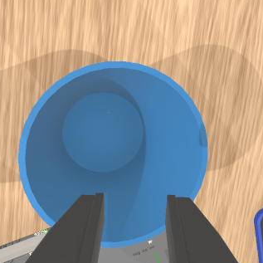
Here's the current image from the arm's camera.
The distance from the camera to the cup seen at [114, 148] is 0.226 m.
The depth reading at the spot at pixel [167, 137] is 0.192 m.
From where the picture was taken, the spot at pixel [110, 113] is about 0.222 m away.
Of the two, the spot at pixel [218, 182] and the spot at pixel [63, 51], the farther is the spot at pixel [218, 182].
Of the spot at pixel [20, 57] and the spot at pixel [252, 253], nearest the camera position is the spot at pixel [20, 57].
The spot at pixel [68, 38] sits 0.212 m from the camera.
